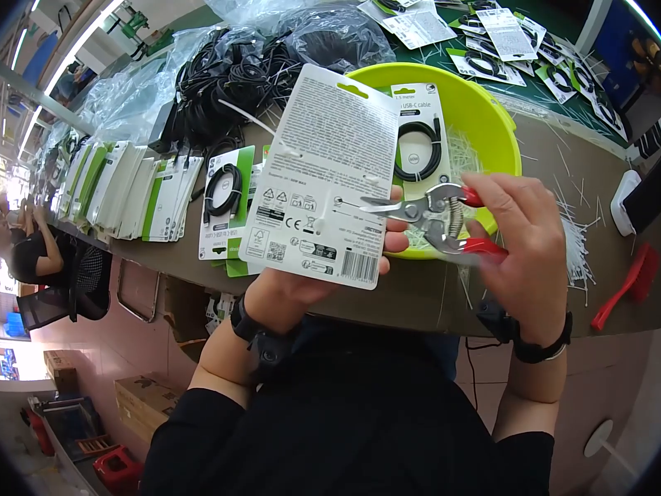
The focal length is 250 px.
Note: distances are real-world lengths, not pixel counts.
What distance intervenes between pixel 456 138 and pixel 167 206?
546 millimetres

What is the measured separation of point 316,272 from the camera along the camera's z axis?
0.568 feet

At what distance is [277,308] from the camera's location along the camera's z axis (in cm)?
22.4

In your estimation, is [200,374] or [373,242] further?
[200,374]

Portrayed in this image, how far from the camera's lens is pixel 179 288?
2.310ft

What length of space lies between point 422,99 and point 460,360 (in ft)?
1.709

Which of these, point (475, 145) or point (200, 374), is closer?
point (200, 374)

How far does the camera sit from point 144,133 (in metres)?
0.419

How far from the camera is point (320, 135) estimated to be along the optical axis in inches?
7.31

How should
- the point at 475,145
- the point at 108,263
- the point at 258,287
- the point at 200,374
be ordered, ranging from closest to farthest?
the point at 258,287
the point at 200,374
the point at 475,145
the point at 108,263

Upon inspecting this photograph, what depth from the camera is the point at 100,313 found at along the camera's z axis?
33.94 inches

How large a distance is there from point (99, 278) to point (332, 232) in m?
1.362

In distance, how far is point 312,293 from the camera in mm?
216

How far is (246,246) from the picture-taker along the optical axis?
16.2cm

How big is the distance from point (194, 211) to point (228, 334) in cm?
28.9

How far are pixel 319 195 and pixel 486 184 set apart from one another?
0.122 metres

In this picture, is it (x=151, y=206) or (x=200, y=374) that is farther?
(x=151, y=206)

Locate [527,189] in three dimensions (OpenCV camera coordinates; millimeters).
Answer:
(139, -40, 136)

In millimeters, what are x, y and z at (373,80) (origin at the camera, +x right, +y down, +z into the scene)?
(61, -239, 302)

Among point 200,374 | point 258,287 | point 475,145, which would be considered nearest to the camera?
point 258,287

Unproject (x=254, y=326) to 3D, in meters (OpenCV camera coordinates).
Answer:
(-0.074, 0.076, 0.232)

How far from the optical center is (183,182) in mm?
441

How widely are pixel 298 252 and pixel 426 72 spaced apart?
31.8 cm
